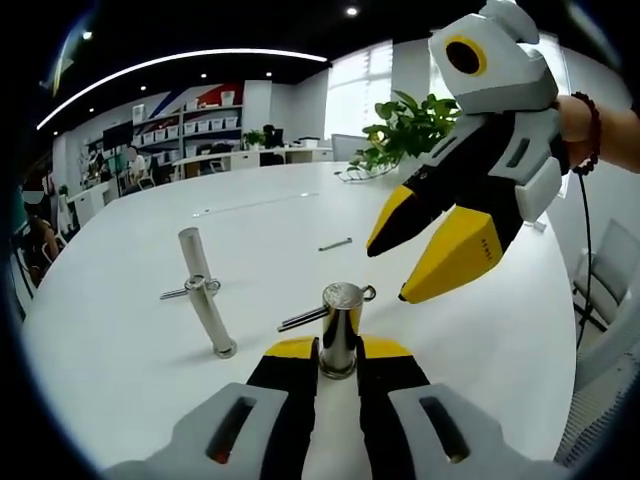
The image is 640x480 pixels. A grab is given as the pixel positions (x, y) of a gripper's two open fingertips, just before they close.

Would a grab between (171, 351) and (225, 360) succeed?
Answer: No

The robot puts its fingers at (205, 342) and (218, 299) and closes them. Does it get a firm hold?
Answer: Yes

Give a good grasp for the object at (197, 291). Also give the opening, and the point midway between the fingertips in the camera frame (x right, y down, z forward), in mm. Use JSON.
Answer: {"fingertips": [[197, 337], [220, 303]], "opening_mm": 32, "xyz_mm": [-77, 47, 110]}

